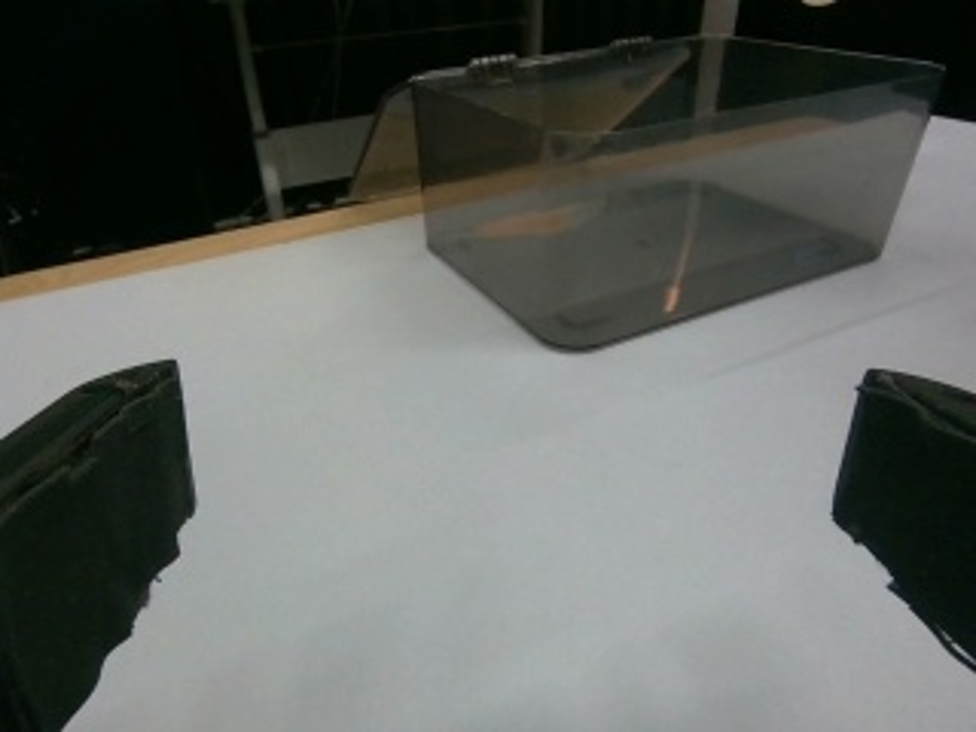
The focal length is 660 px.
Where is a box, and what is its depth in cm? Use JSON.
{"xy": [663, 175], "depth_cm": 27.0}
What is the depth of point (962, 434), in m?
0.073
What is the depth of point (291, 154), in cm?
170.5
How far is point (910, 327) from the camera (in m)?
0.309
